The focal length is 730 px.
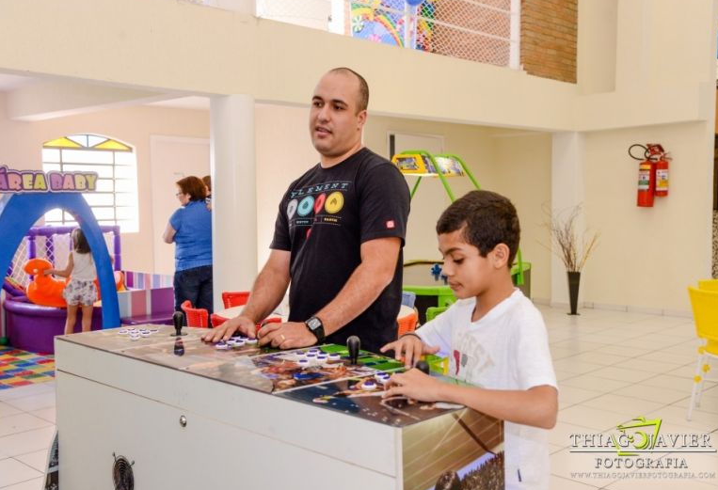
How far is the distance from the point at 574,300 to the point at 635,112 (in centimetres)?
259

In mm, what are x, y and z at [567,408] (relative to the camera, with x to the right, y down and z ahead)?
(1494, 1171, 5208)

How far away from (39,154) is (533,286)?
7.21m

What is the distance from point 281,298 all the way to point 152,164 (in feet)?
26.8

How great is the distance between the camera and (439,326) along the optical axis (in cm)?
202

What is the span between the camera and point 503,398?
4.80ft

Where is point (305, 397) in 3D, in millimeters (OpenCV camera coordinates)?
(-110, 314, 1501)

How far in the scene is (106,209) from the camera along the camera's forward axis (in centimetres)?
992

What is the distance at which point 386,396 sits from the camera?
58.0 inches

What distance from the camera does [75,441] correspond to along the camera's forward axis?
2.25 metres

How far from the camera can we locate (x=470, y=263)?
1.81 m

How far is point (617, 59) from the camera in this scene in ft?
32.6

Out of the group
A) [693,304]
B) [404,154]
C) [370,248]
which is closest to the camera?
[370,248]

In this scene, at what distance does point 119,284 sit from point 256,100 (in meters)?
3.15

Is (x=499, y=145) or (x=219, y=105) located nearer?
(x=219, y=105)

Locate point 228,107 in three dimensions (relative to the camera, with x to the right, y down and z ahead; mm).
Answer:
(-1058, -1111, 5897)

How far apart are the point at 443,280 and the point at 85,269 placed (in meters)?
3.66

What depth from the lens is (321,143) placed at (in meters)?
2.31

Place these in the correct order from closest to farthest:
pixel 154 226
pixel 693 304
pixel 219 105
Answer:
1. pixel 693 304
2. pixel 219 105
3. pixel 154 226

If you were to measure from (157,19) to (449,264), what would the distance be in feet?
14.0

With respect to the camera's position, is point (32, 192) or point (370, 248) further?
point (32, 192)

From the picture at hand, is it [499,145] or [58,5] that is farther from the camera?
[499,145]

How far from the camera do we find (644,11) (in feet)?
31.7
